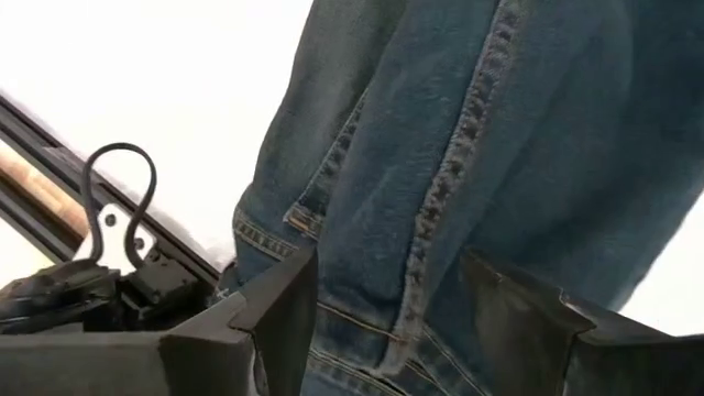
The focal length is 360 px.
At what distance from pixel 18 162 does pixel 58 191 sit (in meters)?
0.042

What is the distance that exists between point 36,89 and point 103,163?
0.266 ft

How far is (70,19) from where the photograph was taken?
270 millimetres

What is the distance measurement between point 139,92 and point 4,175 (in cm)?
13.0

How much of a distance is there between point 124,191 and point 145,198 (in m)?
0.018

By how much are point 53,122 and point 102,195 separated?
0.073m

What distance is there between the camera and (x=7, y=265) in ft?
0.914

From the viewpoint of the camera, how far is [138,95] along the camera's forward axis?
0.878 ft

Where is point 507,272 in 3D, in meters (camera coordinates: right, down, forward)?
(0.036, 0.017, 0.084)

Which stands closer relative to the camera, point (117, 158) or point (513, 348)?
point (513, 348)

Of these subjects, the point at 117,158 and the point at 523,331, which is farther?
the point at 117,158

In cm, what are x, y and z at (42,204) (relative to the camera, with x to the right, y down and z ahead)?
(-24.6, 0.2, 27.7)

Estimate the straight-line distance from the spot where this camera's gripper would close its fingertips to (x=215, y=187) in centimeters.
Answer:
19.3

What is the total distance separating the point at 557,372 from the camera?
6.2cm

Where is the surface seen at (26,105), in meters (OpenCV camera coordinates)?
(-0.260, -0.077, 0.280)

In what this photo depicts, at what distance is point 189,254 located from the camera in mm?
268

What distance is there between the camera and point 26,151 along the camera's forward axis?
27.5 centimetres

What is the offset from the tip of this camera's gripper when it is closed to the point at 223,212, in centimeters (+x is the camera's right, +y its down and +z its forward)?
(-10.7, -1.1, 15.3)

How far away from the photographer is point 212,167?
0.861ft

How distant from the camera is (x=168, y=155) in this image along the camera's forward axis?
267 mm

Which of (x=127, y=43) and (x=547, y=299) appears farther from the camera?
(x=127, y=43)

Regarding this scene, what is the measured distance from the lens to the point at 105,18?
10.53 inches

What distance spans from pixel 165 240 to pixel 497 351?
25.6 centimetres

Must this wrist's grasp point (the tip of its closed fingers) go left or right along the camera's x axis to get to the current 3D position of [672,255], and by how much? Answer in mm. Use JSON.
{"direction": "right", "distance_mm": 193}

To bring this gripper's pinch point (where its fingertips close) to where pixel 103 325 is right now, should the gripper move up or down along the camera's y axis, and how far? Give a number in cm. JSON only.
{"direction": "down", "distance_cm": 5.2}
